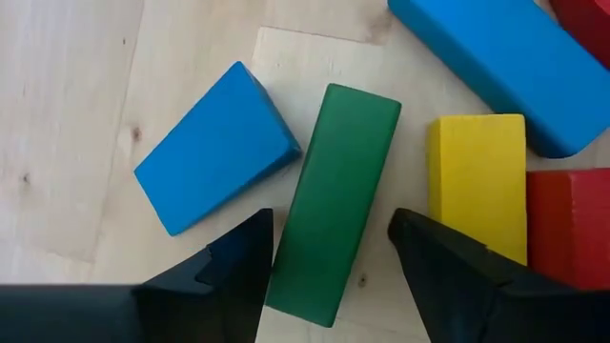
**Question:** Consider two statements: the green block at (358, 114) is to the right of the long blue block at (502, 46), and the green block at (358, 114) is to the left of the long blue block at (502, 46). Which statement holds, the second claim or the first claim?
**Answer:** the second claim

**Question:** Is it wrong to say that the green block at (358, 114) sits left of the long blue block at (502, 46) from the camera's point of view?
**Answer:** no

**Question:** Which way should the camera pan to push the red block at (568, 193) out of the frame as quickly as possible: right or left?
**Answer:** left

